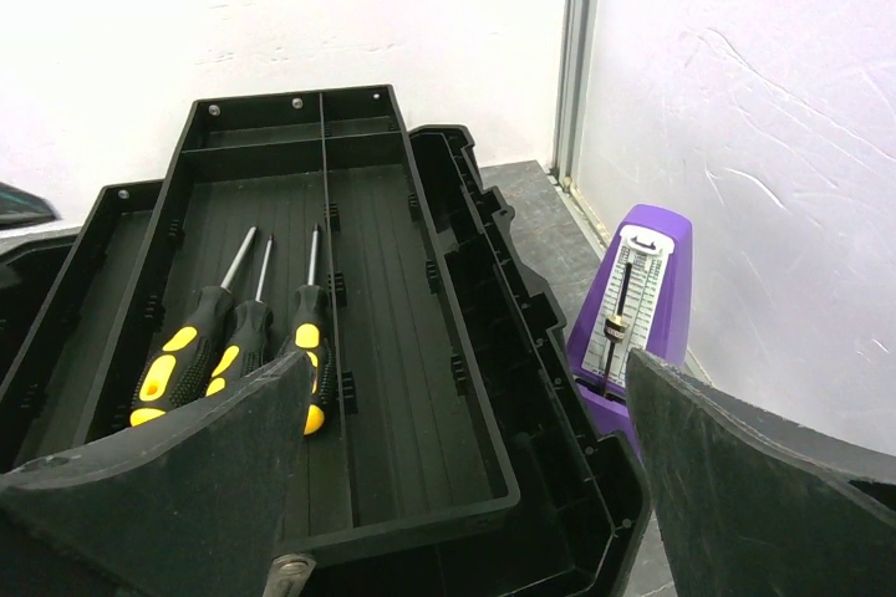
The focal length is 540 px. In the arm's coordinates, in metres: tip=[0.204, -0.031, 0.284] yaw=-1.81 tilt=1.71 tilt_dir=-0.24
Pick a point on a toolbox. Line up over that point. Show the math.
Toolbox: pixel (461, 469)
Going straight down, the gripper lands at: (478, 506)
Error right in the image ≈ -0.007 m
Error up in the image ≈ 0.016 m
Image right, in the arm's axes = (cos(yaw), sin(yaw)) = (cos(-1.81), sin(-1.81)) = (-0.237, -0.972)
Image up, in the arm's axes = (-sin(yaw), cos(yaw)) = (0.972, -0.237)
Move = error right · image right + error up · image up = -0.007 · (-0.237, -0.972) + 0.016 · (0.972, -0.237) = (0.017, 0.003) m
Goal = tip + move = (0.204, -0.031) + (0.017, 0.003) = (0.221, -0.028) m
Distance to move = √(0.017² + 0.003²) = 0.017 m
Lined up before the move (within 0.02 m)? 0.017 < 0.02, so yes
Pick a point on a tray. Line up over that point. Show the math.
Tray: pixel (40, 411)
Going straight down, the gripper lands at: (478, 506)
Error right in the image ≈ -0.247 m
Error up in the image ≈ 0.078 m
Image right, in the arm's axes = (cos(yaw), sin(yaw)) = (cos(-1.81), sin(-1.81)) = (-0.237, -0.972)
Image up, in the arm's axes = (-sin(yaw), cos(yaw)) = (0.972, -0.237)
Move = error right · image right + error up · image up = -0.247 · (-0.237, -0.972) + 0.078 · (0.972, -0.237) = (0.134, 0.222) m
Goal = tip + move = (0.204, -0.031) + (0.134, 0.222) = (0.338, 0.191) m
Distance to move = √(0.134² + 0.222²) = 0.259 m
Lined up before the move (within 0.02 m)? 0.259 ≥ 0.02, so no
